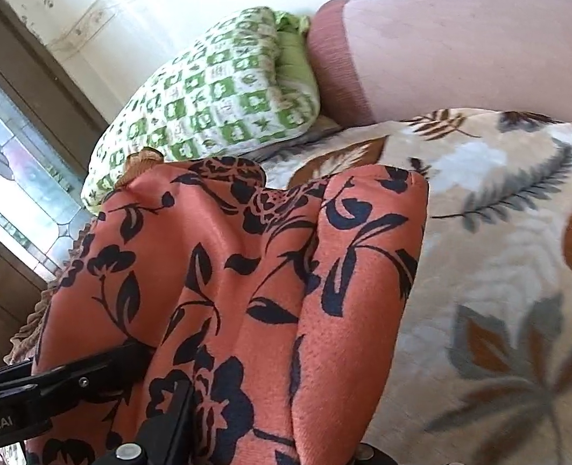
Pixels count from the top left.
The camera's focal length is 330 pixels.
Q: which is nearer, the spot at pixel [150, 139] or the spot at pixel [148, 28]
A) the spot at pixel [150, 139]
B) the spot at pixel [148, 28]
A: A
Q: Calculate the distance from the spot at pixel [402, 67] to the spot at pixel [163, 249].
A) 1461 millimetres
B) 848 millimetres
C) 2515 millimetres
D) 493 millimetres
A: D
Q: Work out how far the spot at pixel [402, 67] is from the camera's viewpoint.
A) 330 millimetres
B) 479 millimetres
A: B
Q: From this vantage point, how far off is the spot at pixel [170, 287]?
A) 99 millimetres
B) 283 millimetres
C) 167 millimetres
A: C
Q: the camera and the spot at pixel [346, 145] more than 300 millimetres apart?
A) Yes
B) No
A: A
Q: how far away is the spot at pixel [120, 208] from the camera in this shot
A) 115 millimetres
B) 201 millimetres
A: B
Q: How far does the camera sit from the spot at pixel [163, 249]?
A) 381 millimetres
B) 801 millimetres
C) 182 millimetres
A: C
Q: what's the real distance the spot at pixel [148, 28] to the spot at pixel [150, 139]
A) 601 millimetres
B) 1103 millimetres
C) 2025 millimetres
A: A
